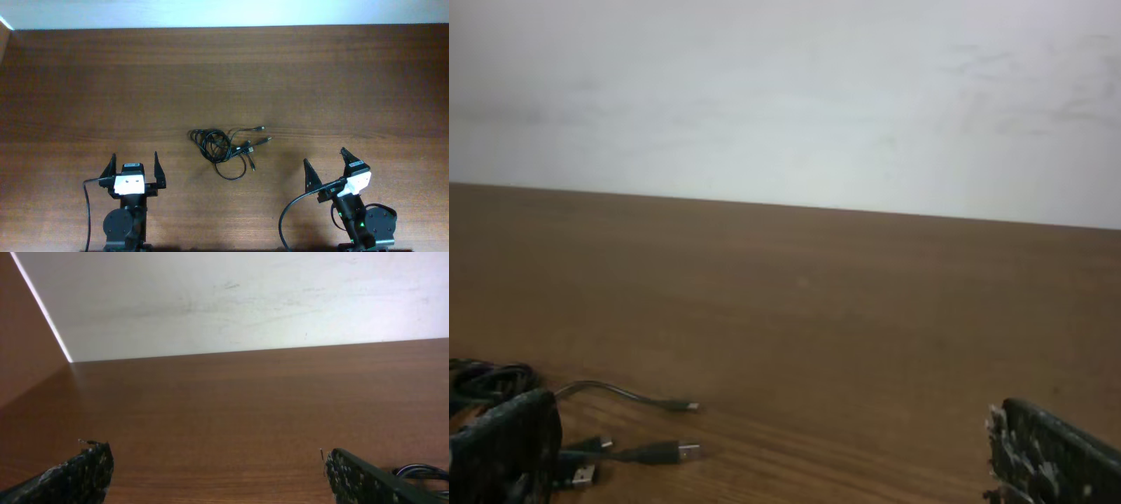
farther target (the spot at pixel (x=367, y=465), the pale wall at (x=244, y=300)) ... pale wall at (x=244, y=300)
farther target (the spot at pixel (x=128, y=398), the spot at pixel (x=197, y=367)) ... spot at pixel (x=197, y=367)
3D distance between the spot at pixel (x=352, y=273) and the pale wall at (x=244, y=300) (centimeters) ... 25.2
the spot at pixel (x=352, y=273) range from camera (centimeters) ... 51.5
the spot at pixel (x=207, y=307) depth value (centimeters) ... 58.0
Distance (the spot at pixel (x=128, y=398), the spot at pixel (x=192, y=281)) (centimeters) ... 31.3
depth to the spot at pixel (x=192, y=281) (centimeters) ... 55.2
